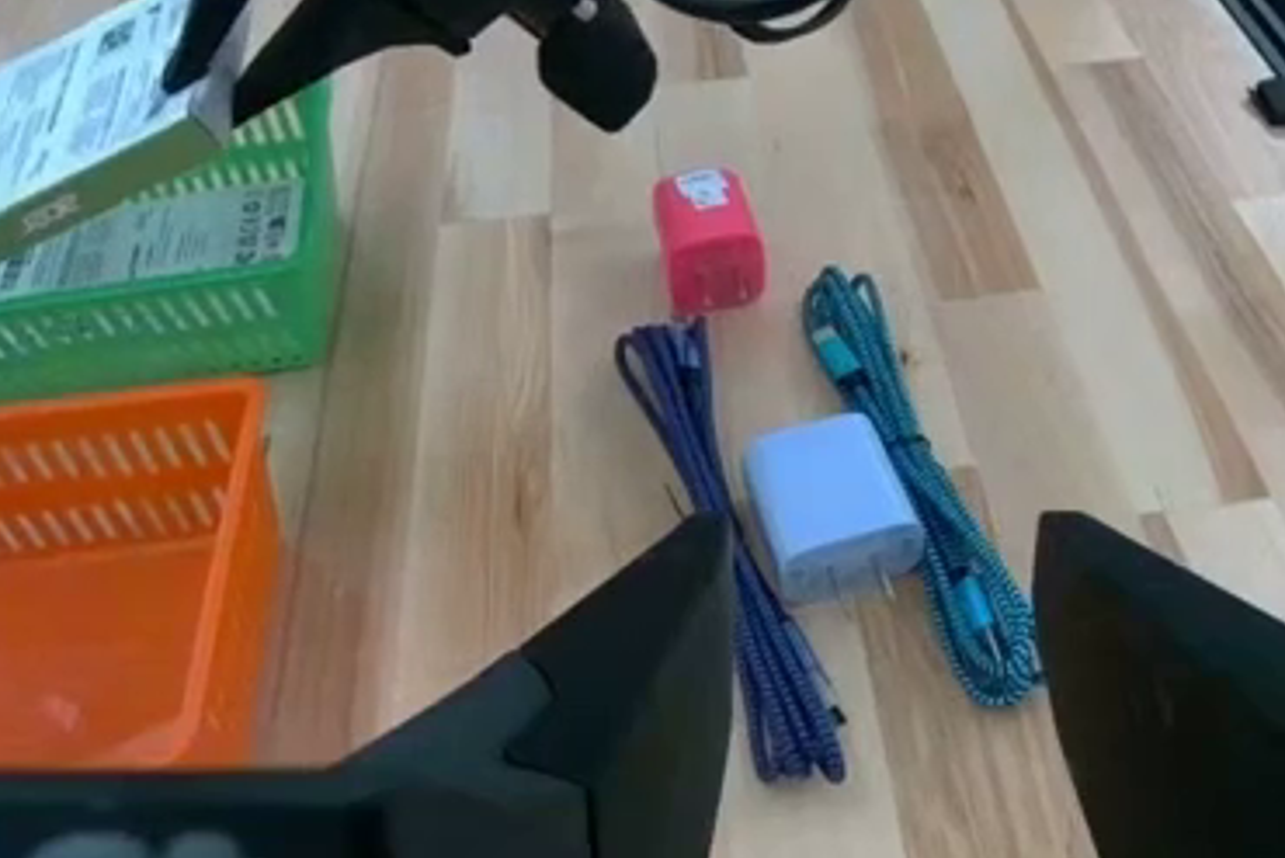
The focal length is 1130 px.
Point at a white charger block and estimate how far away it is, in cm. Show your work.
Location: (828, 505)
Endpoints: (802, 425), (860, 589)
Size in pixels = √((860 − 802)² + (589 − 425)²) = 174 px
Physical size ≈ 5.1 cm
Depth = focal length × physical size ÷ size in pixels = 1130 × 5.1 ÷ 174 = 33.1 cm
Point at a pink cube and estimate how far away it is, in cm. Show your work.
Location: (710, 241)
Endpoints: (697, 173), (724, 309)
Size in pixels = √((724 − 697)² + (309 − 173)²) = 139 px
Physical size ≈ 5.0 cm
Depth = focal length × physical size ÷ size in pixels = 1130 × 5.0 ÷ 139 = 40.6 cm
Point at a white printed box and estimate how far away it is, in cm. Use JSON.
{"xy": [26, 119], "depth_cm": 33.2}
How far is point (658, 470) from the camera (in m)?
0.36
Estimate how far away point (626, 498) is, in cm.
35.4
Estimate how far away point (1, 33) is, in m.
0.55
